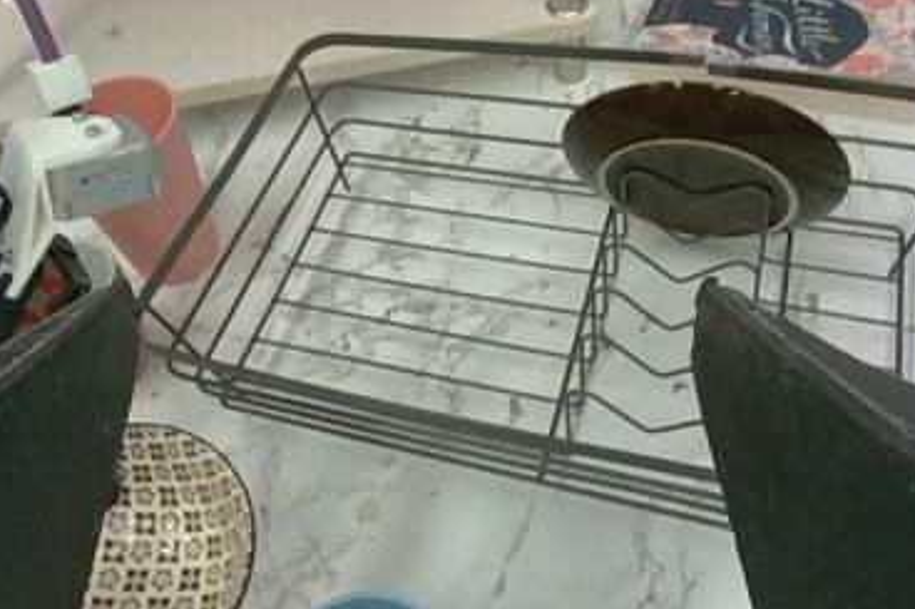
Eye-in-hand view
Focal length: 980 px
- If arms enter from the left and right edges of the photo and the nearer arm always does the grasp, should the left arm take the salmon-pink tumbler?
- Yes
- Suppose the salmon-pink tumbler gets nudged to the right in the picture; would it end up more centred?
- Yes
